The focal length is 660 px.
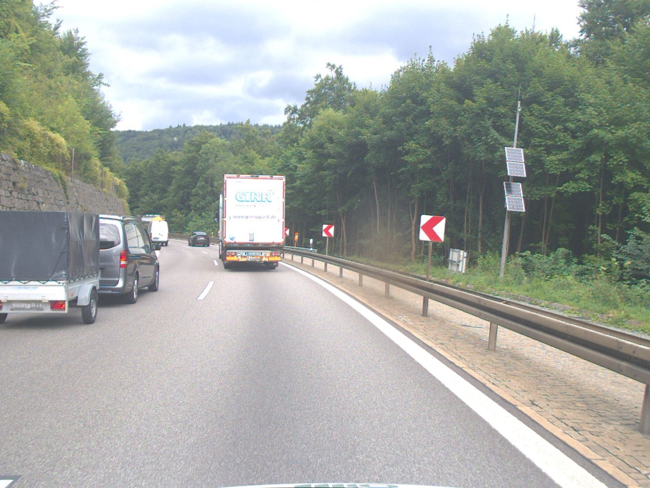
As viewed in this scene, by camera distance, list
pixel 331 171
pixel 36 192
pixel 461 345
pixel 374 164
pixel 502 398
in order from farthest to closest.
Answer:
pixel 331 171, pixel 374 164, pixel 36 192, pixel 461 345, pixel 502 398

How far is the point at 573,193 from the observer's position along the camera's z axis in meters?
38.8

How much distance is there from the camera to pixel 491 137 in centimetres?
3447

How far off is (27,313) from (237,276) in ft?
53.3

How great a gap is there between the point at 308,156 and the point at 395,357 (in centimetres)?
5936

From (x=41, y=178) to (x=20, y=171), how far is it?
239cm

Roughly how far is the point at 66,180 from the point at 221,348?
68.0 feet

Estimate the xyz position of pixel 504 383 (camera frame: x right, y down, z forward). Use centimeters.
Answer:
(196, 145, 722)

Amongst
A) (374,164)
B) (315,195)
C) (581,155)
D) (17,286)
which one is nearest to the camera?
(17,286)

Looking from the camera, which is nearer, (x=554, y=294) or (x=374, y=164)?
(x=554, y=294)

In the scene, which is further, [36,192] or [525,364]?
[36,192]

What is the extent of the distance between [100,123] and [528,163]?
31987mm

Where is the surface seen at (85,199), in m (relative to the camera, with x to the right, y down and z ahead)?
(-11.41, -2.01, 30.97)

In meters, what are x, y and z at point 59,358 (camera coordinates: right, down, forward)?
(-3.36, 1.38, 8.24)

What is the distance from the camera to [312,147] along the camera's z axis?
63.6 metres

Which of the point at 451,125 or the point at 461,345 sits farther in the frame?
the point at 451,125

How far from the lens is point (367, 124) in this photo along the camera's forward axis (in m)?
46.6

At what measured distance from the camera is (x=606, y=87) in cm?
3303

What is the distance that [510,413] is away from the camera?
5.95m

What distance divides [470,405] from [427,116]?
39.7m

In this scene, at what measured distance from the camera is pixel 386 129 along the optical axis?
1965 inches

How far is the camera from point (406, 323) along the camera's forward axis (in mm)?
12192

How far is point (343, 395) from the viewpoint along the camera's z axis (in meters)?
6.49
